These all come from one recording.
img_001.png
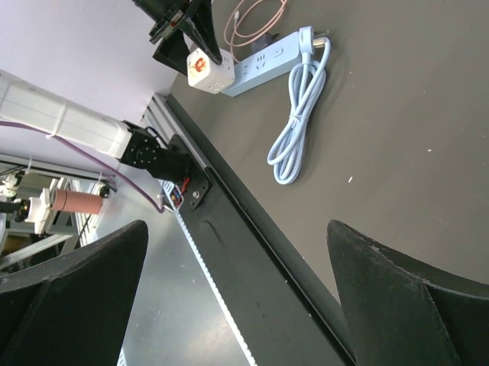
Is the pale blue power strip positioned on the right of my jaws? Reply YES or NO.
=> YES
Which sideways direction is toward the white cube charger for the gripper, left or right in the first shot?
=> left
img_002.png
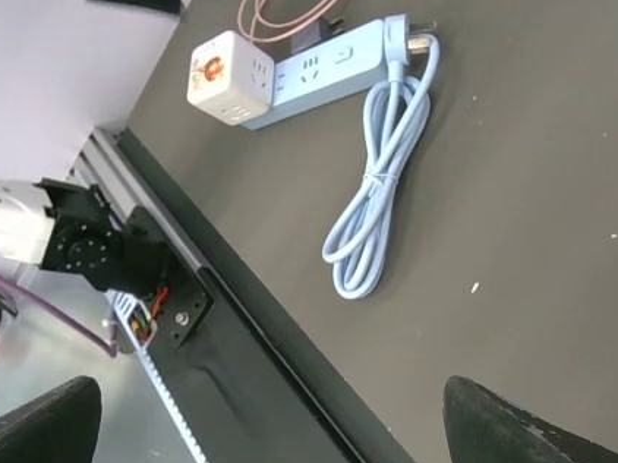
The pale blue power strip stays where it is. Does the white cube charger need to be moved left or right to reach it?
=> right
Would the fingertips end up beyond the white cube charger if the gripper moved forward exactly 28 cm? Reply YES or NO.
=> NO
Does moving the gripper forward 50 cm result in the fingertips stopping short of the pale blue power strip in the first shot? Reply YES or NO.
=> NO
